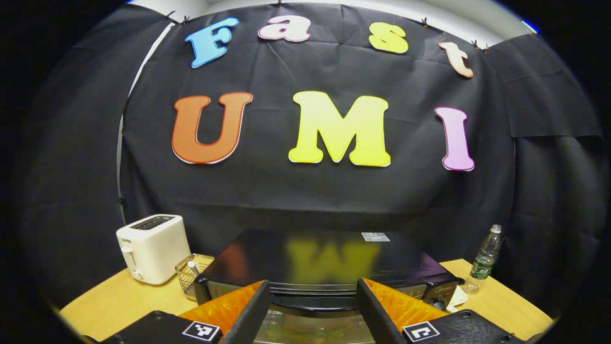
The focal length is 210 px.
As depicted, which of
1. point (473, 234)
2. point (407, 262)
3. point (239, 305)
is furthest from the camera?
point (473, 234)

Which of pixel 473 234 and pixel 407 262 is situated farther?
pixel 473 234

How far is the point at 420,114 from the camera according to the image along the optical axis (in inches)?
24.59

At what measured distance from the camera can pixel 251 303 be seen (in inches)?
3.73

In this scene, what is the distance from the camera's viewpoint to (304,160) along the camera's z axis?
62.4 centimetres

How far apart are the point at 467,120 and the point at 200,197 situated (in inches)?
41.39

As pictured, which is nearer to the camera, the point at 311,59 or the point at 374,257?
the point at 374,257

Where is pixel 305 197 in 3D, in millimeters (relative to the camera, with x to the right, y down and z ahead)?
(0, 86, 602)

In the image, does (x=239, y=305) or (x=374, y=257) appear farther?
(x=374, y=257)

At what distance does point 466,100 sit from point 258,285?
38.24 inches

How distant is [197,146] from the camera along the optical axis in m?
0.615

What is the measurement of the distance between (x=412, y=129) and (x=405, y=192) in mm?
257

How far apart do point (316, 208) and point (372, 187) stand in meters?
0.189

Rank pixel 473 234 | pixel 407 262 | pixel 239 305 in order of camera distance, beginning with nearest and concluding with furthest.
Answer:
pixel 239 305, pixel 407 262, pixel 473 234

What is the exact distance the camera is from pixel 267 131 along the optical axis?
63.1 cm

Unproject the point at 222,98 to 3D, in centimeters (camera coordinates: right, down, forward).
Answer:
(-29.6, -30.6, 63.4)

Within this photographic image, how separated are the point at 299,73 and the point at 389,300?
0.759 m

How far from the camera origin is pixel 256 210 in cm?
59.7

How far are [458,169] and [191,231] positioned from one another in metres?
0.986

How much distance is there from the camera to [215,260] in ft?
0.719

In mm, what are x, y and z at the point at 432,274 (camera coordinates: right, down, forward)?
(157, 139, 182)

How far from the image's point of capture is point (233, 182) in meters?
0.606

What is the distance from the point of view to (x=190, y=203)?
593 millimetres
